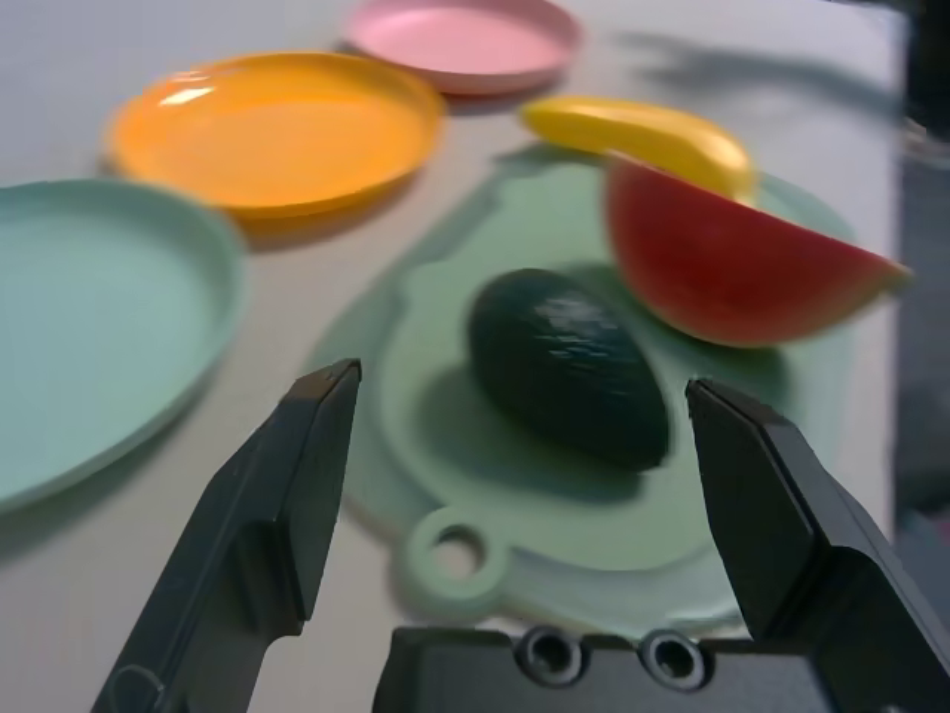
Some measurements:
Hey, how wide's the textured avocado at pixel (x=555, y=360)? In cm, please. 4.8 cm
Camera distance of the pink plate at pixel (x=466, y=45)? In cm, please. 49.7 cm
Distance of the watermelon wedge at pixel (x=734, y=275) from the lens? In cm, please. 23.3 cm
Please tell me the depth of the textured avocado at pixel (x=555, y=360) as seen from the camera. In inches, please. 7.5 in
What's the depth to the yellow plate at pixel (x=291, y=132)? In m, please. 0.388 m
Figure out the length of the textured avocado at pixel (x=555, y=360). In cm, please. 7.9 cm
